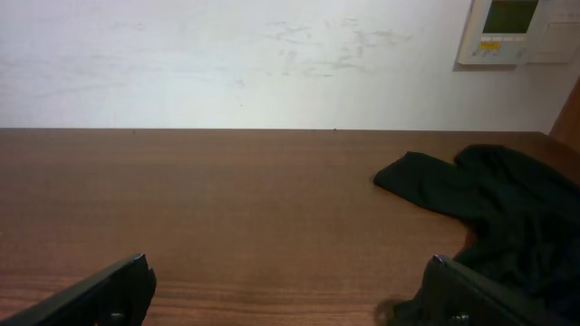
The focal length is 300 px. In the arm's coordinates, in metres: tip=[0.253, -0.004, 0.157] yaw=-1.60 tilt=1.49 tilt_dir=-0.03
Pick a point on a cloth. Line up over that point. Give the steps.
Cloth: pixel (509, 210)
Spot straight below the gripper: below the picture
Offset right in the picture ≈ 0.282 m
Offset up in the picture ≈ 0.229 m
Picture right, in the arm's axes = (cos(yaw), sin(yaw)) = (cos(-1.60), sin(-1.60)) = (-0.029, -1.000)
Picture up, in the arm's axes = (-sin(yaw), cos(yaw)) = (1.000, -0.029)
Move = offset right × picture right + offset up × picture up = 0.282 × (-0.029, -1.000) + 0.229 × (1.000, -0.029) = (0.221, -0.289) m
Goal = tip + move = (0.253, -0.004) + (0.221, -0.289) = (0.474, -0.293) m
Distance to move = √(0.221² + (-0.289)²) = 0.364 m
Lined up before the move (within 0.02 m)? 0.364 ≥ 0.02, so no
